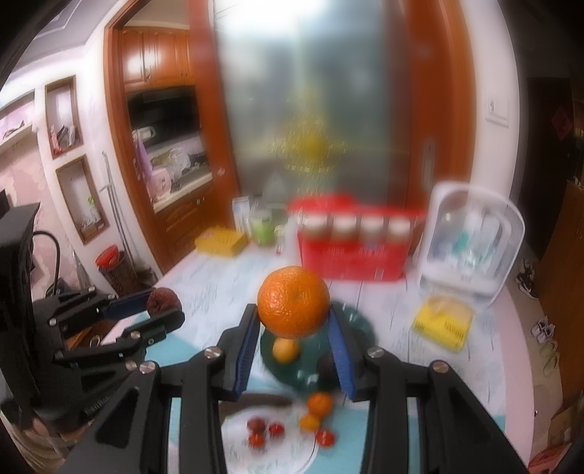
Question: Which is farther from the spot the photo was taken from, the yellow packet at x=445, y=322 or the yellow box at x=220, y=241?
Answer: yellow box

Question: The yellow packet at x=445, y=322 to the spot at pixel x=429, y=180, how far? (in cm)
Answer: 39.7

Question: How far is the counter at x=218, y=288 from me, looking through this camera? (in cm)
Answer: 62.4

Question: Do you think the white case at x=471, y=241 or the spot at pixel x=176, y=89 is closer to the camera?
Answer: white case at x=471, y=241

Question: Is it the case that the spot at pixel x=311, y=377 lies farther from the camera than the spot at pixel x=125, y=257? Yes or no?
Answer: No.

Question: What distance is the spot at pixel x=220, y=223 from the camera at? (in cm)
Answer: 198.1

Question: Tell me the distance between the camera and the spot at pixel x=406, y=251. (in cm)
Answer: 50.8

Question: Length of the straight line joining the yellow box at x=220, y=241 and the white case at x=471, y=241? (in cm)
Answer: 78.6

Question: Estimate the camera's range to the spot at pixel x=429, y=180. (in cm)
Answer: 55.0

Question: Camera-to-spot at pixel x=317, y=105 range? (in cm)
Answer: 58.3

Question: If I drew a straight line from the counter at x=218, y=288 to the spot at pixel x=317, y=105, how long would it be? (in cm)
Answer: 62.4

